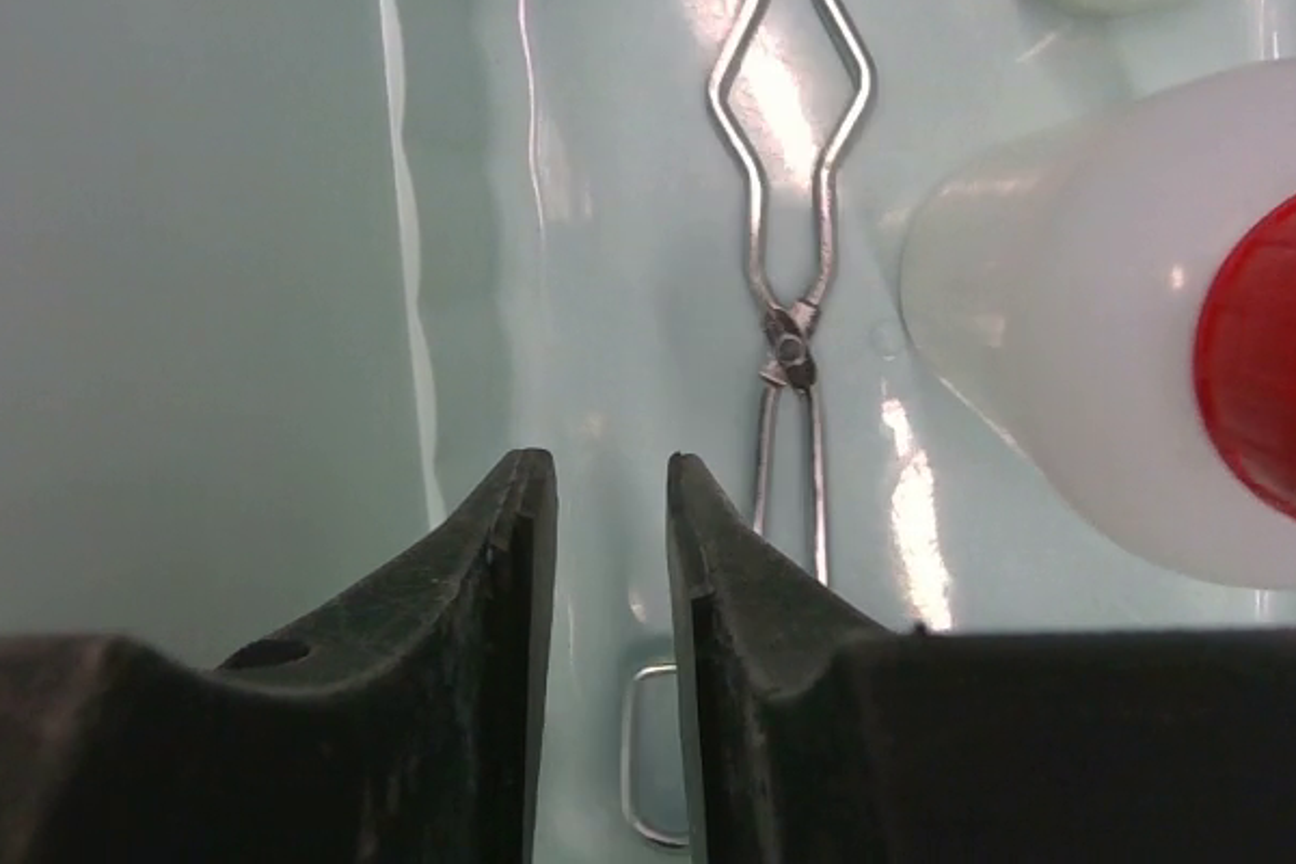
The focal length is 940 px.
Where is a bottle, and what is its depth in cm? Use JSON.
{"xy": [1225, 279], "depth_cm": 8.2}
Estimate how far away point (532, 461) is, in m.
0.139
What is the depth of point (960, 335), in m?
0.149
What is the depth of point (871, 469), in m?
0.203
